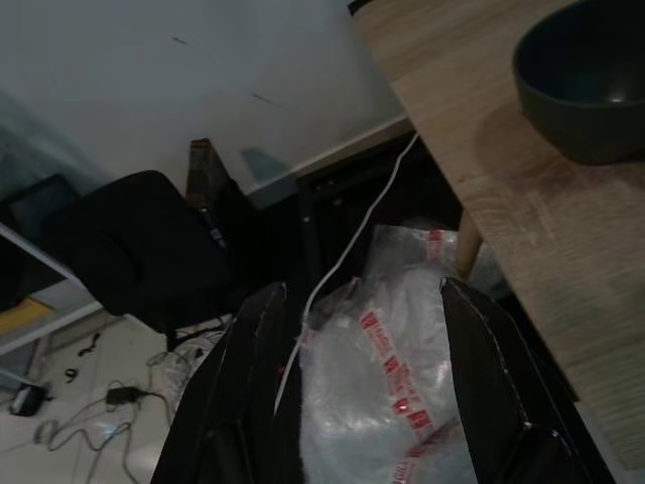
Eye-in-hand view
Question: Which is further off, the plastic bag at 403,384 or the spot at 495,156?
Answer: Given the plastic bag at 403,384 and the spot at 495,156, the farther one from the lens is the plastic bag at 403,384.

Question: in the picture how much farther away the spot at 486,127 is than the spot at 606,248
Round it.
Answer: The distance from the camera to the spot at 486,127 minus the distance to the spot at 606,248 comes out to 9 centimeters.

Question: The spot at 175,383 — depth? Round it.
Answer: The spot at 175,383 appears at a camera distance of 110 centimeters.

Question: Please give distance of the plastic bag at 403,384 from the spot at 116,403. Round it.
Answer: As the crow flies, the plastic bag at 403,384 to the spot at 116,403 is 89 centimeters.

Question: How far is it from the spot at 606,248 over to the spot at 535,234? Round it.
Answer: The Euclidean distance from the spot at 606,248 to the spot at 535,234 measures 3 centimeters.

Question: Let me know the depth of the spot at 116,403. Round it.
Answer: The spot at 116,403 sits 114 centimeters from the camera.

